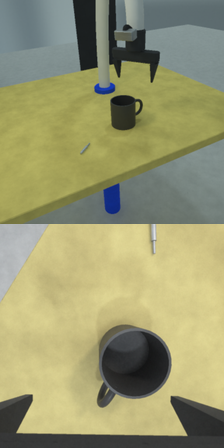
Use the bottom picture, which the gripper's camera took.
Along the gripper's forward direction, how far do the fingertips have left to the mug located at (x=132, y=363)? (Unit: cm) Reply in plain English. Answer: The mug located at (x=132, y=363) lies ahead of the gripper tips, along the gripper axis, by 15.4 cm.
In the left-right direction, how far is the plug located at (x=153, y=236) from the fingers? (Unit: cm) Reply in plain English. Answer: Measured left/right from the fingertips, the plug located at (x=153, y=236) sits 7.4 cm right.
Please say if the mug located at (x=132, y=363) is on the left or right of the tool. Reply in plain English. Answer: To reach the mug located at (x=132, y=363), the hand has to go right.
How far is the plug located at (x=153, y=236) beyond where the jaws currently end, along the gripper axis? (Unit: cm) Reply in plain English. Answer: The fingertips would come level with the plug located at (x=153, y=236) after a forward move of 15.0 cm.
